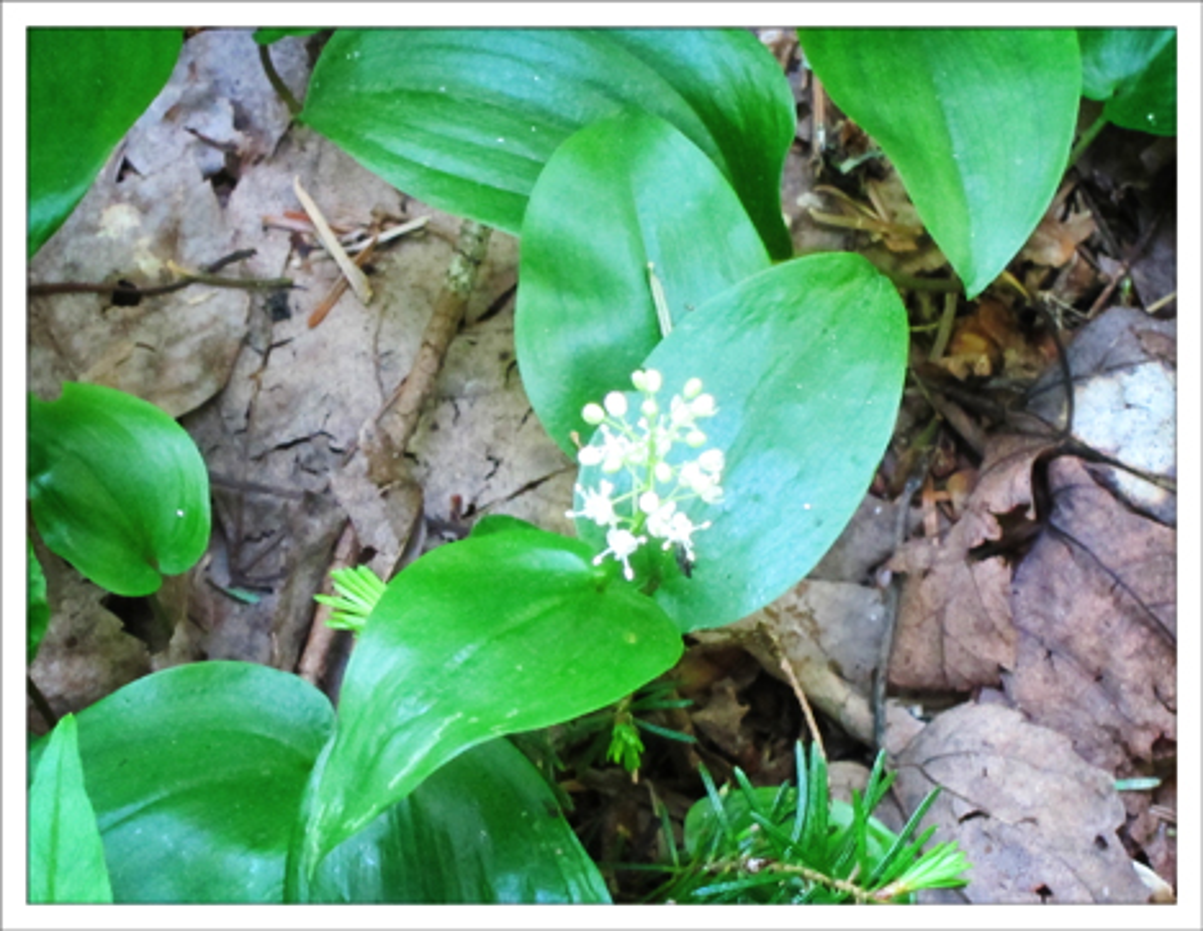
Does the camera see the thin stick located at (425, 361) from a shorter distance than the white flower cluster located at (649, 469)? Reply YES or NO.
NO
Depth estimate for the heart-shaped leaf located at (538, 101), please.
about 191 millimeters
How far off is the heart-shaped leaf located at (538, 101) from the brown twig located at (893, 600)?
about 89 millimeters
